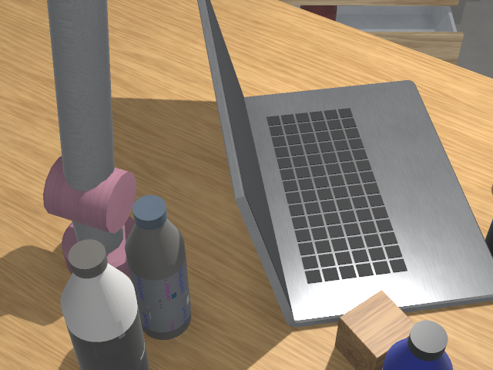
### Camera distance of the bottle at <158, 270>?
72.4 cm.

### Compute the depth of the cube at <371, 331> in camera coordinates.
75.9 cm.

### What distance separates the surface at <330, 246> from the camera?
88.1 cm.

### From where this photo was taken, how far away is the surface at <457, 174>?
97.0 cm.

